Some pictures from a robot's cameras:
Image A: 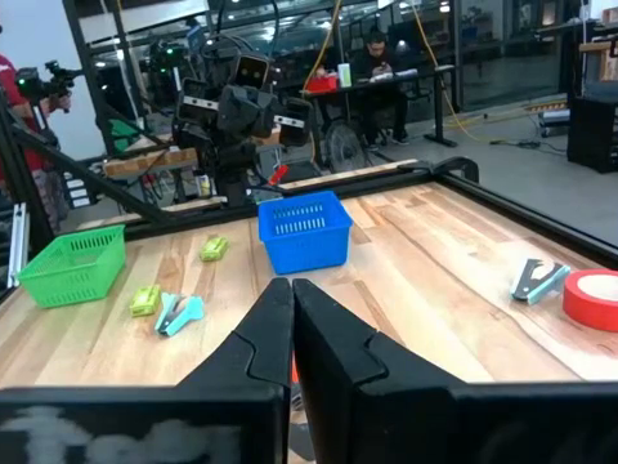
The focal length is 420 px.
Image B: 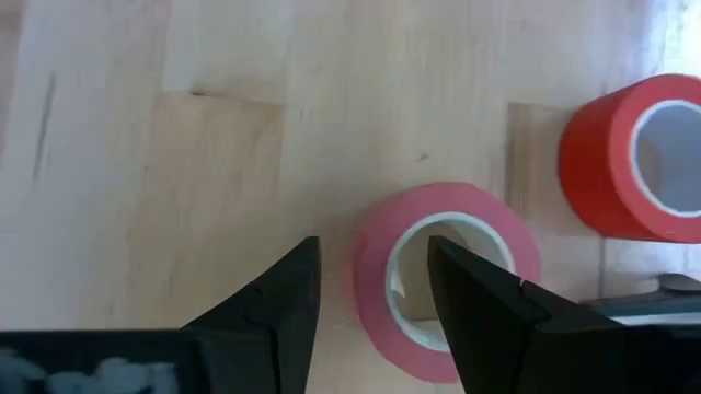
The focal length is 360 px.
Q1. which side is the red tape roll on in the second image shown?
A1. right

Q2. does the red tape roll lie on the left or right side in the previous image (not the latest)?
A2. right

